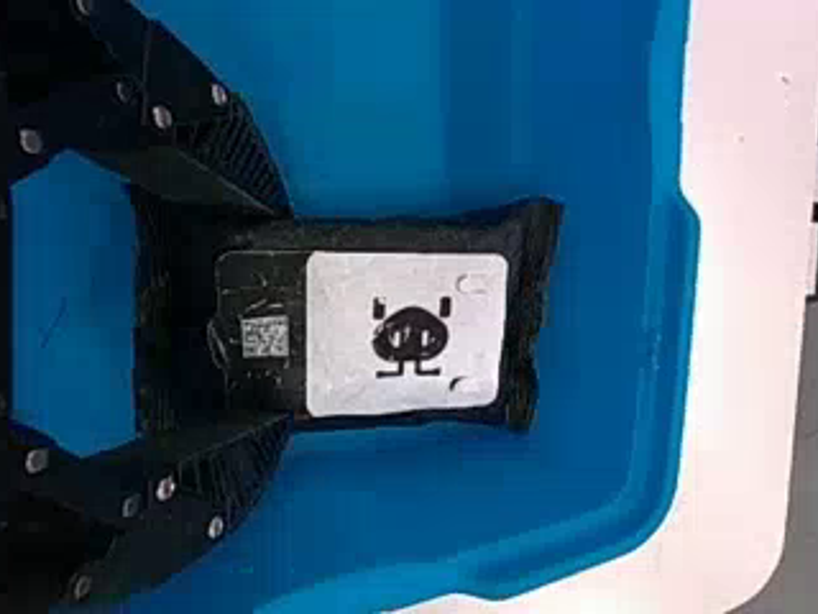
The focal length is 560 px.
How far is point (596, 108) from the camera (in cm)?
19.4
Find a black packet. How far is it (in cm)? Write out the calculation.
Location: (356, 326)
Opposite edges: (139, 309), (543, 316)
Size in the image = √((543 - 139)² + (316 - 309)²) = 404 px
True size ≈ 13.2 cm
Depth = focal length × true size / size in the image = 560 × 13.2 / 404 = 18.3 cm
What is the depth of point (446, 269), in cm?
18.2
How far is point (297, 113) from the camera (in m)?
0.191
